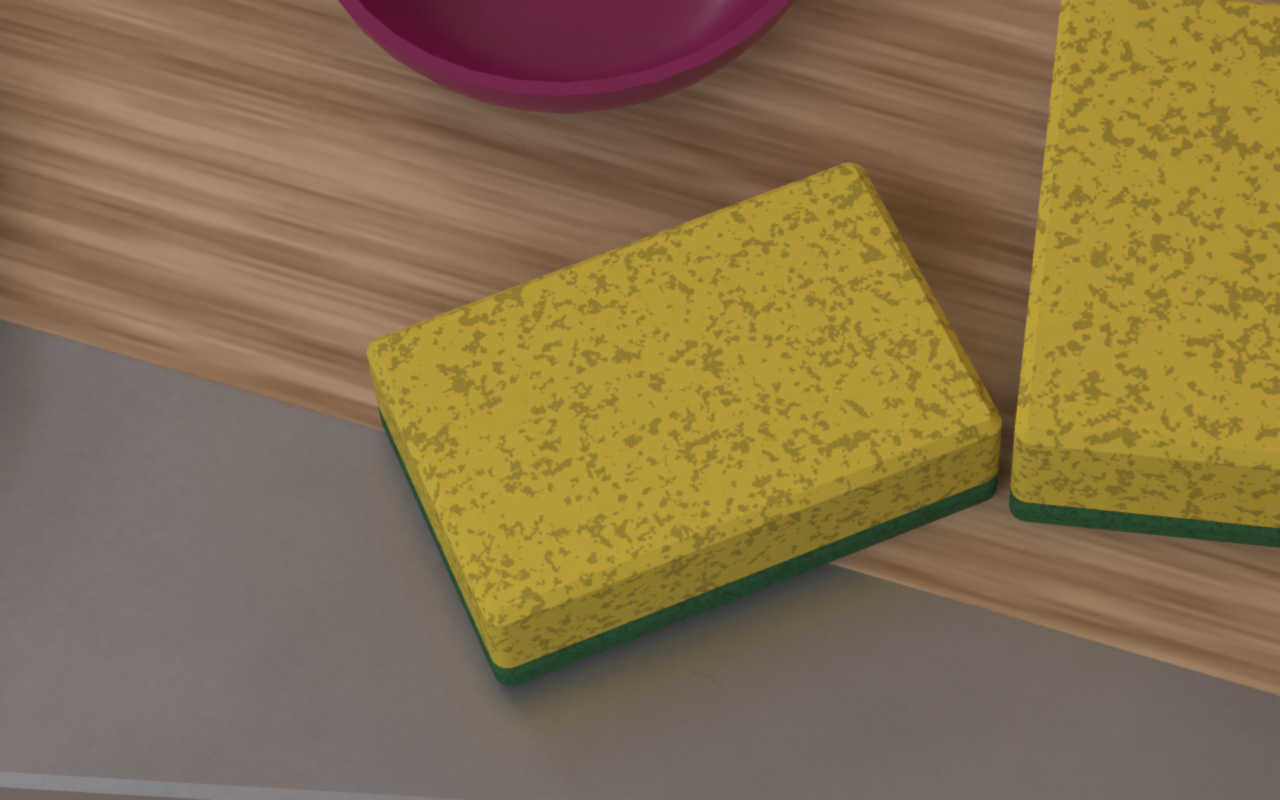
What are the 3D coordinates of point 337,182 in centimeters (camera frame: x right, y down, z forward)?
(-5.7, -4.1, 69.7)

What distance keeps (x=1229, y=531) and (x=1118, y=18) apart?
98mm

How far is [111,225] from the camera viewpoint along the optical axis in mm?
694

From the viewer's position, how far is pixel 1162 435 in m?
0.625

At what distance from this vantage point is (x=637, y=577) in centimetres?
62.4

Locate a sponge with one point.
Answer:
[684,421]

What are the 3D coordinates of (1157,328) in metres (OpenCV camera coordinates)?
(0.090, -0.012, 0.636)

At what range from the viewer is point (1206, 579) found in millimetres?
644

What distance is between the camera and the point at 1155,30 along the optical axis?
2.195 ft

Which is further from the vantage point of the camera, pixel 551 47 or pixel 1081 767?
pixel 551 47

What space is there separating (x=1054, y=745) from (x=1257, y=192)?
0.105 meters

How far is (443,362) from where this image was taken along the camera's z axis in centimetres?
64.5

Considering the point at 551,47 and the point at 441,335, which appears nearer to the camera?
the point at 441,335

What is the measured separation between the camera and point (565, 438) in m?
0.635

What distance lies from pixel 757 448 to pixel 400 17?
12.5 centimetres

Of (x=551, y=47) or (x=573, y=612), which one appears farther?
(x=551, y=47)

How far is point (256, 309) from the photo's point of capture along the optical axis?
2.241 ft
